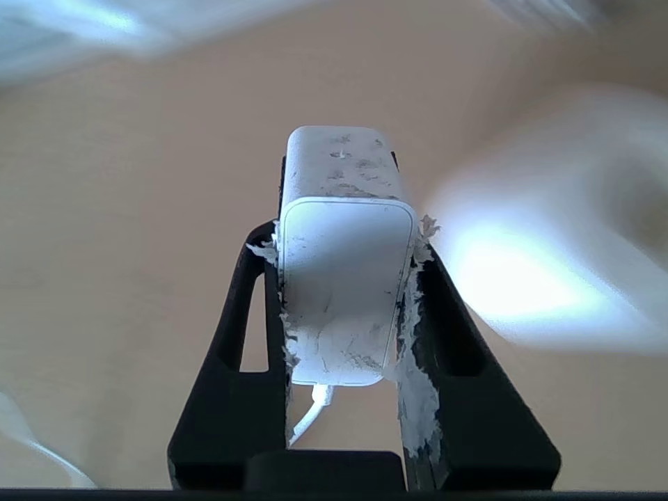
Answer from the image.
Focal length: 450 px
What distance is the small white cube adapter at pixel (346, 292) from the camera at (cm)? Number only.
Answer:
10.4
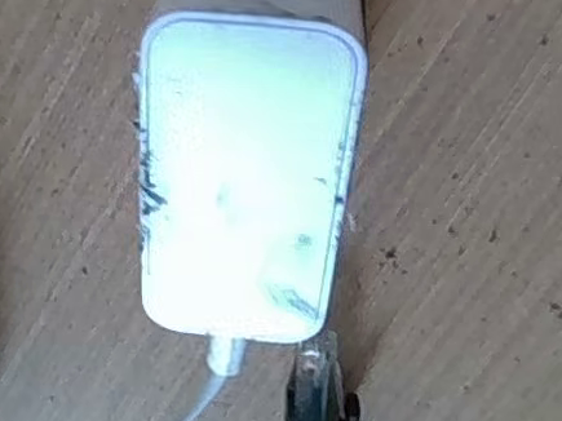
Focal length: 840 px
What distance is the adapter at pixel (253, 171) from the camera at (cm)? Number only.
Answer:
11.3
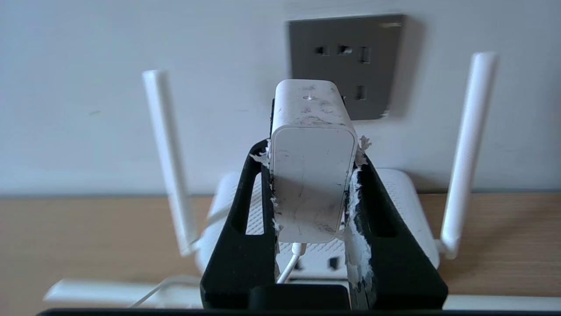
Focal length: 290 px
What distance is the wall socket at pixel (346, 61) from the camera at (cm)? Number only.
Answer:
22.9
